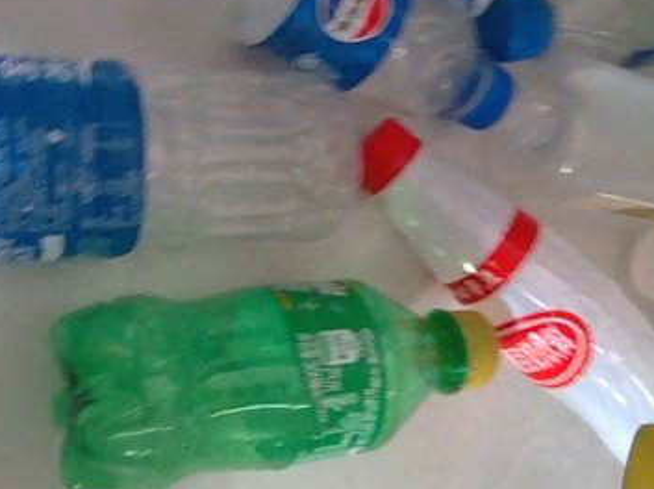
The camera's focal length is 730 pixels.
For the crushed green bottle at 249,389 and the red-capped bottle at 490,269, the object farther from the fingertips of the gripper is the red-capped bottle.
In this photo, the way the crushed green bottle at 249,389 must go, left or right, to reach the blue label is left.
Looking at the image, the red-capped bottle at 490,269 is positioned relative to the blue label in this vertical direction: down.
